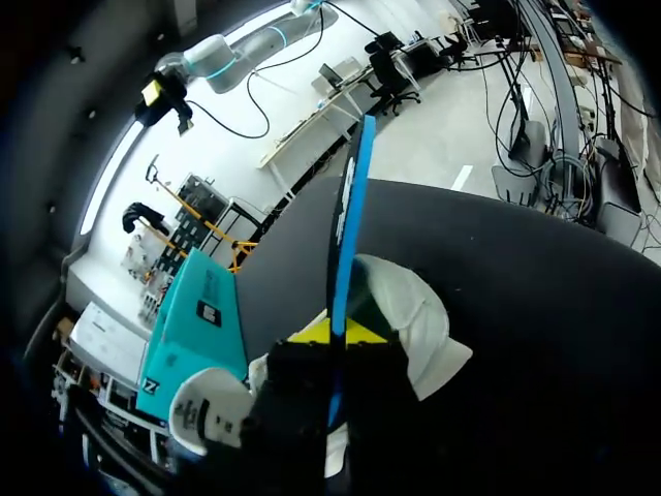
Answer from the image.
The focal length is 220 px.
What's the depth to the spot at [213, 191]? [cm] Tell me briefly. Seen from the camera, the spot at [213, 191] lies at a depth of 226.1cm.
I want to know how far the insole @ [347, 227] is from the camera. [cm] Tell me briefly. The distance from the camera to the insole @ [347, 227] is 9.3cm.
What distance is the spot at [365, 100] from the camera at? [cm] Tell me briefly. In camera coordinates, the spot at [365, 100] has a depth of 293.8cm.
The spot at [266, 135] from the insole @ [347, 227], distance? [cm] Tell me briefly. A string stretched from the spot at [266, 135] to the insole @ [347, 227] would measure 305.2cm.
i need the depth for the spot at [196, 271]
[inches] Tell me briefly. The spot at [196, 271] has a depth from the camera of 17.8in.
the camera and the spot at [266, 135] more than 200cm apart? yep
